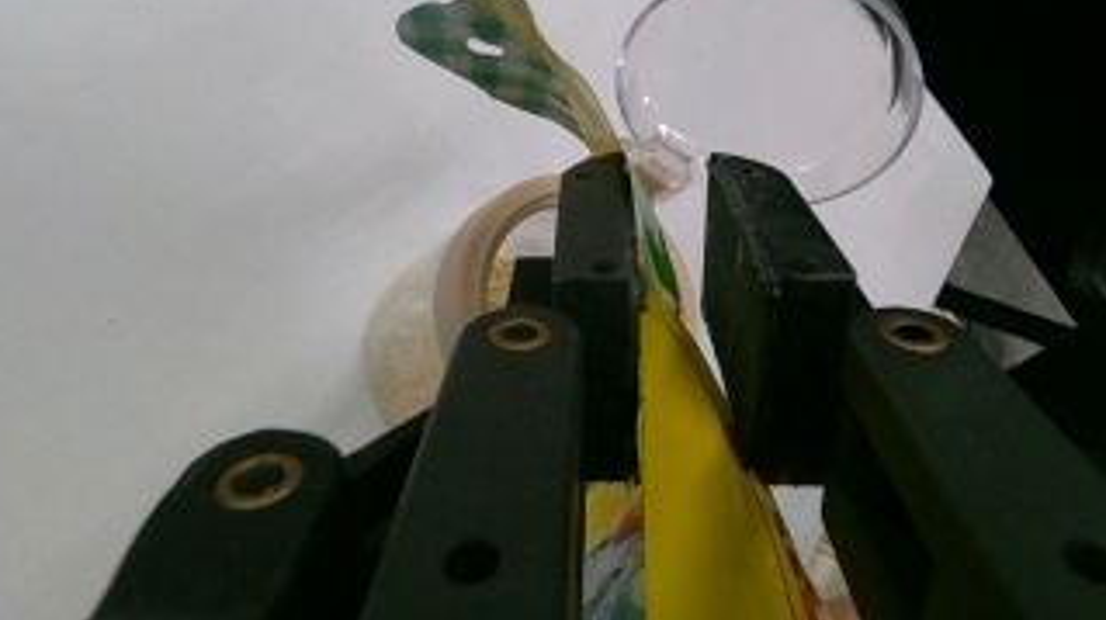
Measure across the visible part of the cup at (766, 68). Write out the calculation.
Real span ≈ 7.7 cm
Edge pixels: (622, 57), (923, 80)
Span in the image = √((923 - 622)² + (80 - 57)²) = 302 px
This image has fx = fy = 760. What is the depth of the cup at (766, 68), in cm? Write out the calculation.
Depth = focal length × real span / span in the image = 760 × 7.7 / 302 = 19.4 cm
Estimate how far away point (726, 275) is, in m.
0.10
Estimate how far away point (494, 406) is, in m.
0.07
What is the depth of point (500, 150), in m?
0.33
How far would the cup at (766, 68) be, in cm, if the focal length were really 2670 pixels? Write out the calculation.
Depth = focal length × real span / span in the image = 2670 × 7.7 / 302 = 68.1 cm
